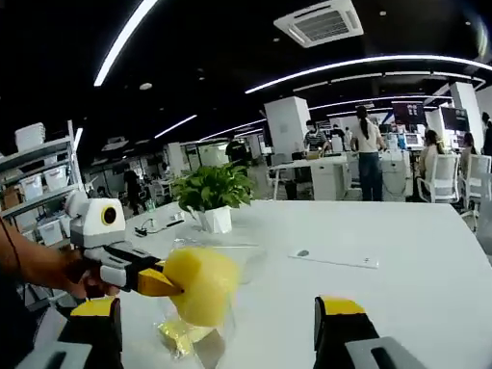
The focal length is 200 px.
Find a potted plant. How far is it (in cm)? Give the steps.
Location: (213, 190)
Edge pixels: (174, 198), (250, 198)
Size in the image = 250 - 174 = 76 px
Actual size ≈ 36.0 cm
Distance from the camera = focal length * actual size / size in the image = 200 * 36.0 / 76 = 94.7 cm
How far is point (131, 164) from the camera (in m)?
5.546
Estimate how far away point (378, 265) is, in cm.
42.2
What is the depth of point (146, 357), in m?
0.324
